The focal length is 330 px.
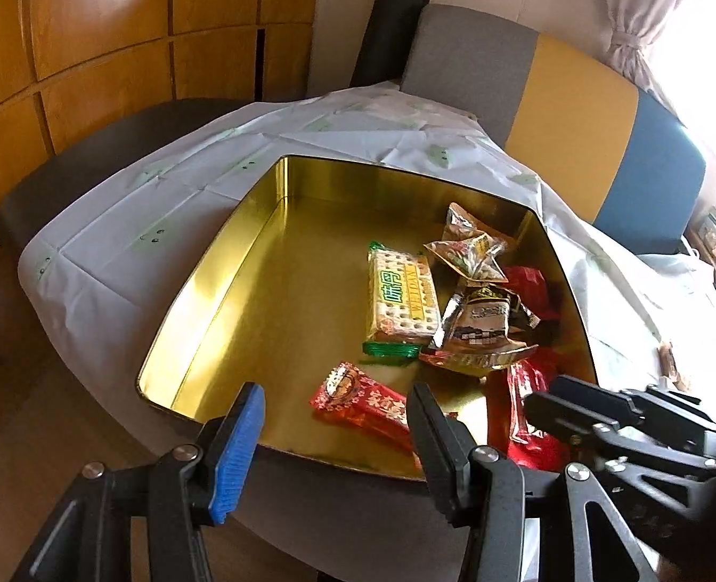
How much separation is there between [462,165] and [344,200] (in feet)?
0.766

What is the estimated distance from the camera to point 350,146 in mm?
439

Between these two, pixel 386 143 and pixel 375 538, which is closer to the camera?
pixel 375 538

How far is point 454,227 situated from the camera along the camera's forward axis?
30.0 cm

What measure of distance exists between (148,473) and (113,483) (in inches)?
0.44

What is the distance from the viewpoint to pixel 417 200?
327 millimetres

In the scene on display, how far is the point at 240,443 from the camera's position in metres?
0.083

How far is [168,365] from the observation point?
16.3 cm

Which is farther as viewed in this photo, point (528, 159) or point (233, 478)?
point (528, 159)

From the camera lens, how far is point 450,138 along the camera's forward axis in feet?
1.647

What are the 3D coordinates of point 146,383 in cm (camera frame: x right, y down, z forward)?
(-10.7, 4.7, 13.7)

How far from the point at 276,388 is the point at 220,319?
0.068 m

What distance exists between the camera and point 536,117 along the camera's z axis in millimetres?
771

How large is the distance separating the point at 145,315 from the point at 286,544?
0.192 m

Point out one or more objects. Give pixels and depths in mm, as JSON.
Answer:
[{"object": "cracker pack", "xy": [401, 299], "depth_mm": 231}, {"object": "gold tin", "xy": [209, 273], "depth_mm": 205}, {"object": "red snack", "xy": [364, 409], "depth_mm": 172}]

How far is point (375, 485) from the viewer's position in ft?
0.533

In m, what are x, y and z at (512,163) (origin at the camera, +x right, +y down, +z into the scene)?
(0.274, -0.224, 0.498)
